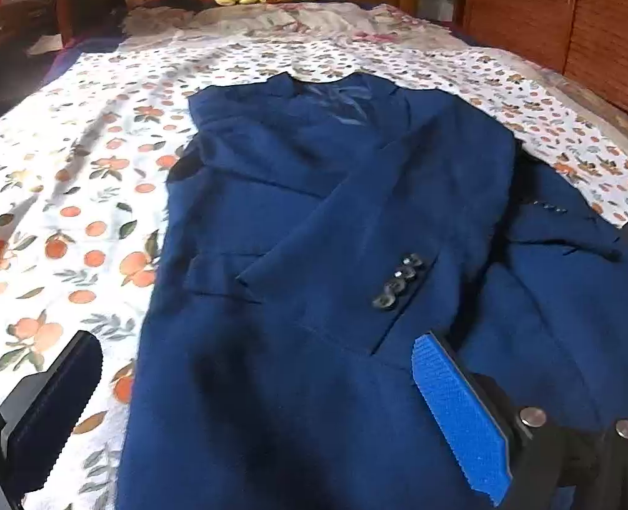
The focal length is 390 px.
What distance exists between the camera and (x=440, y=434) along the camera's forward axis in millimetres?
172

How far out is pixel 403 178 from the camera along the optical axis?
14.30 inches

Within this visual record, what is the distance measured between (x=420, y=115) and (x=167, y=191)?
41.1cm

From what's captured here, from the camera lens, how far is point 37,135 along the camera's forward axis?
44.3 cm

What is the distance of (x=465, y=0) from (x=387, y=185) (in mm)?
1678

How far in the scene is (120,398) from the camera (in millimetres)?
173

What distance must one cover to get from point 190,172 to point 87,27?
1.135 meters

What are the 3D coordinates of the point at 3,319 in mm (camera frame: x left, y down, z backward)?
(208, 50, -197)

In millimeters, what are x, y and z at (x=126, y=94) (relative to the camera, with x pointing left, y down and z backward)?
(295, -258, -524)

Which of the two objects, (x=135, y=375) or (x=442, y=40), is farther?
(x=442, y=40)

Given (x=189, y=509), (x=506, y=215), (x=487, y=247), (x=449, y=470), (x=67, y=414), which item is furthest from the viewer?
(x=506, y=215)

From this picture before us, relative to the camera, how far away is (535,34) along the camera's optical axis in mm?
1061

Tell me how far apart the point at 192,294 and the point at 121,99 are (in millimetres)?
433

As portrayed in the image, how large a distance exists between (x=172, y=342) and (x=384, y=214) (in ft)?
0.653

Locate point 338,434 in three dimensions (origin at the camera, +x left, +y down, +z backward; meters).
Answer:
(-0.015, 0.089, -0.176)

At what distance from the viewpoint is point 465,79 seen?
82.5 centimetres

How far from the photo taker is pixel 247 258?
0.915ft

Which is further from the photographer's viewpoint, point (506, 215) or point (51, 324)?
point (506, 215)

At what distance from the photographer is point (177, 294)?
0.237m

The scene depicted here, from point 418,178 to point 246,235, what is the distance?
0.182 meters

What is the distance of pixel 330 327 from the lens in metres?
0.234

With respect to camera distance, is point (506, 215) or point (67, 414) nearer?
point (67, 414)

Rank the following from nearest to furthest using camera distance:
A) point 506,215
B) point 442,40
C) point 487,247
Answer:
point 487,247 < point 506,215 < point 442,40
